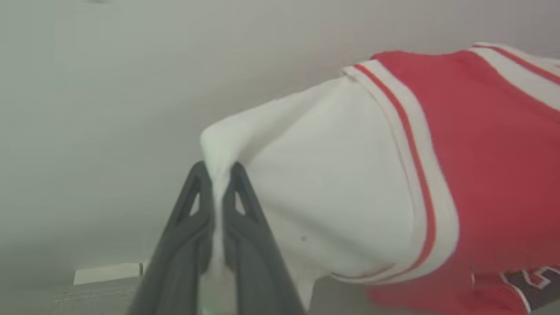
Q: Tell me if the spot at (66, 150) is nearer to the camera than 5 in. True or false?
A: false
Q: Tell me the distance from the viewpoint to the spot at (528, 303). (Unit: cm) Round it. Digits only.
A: 25
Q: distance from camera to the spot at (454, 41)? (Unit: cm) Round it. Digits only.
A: 28
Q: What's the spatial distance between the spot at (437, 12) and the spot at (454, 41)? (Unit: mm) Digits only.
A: 32
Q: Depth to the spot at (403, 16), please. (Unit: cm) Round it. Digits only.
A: 25
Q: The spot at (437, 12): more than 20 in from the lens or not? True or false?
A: false
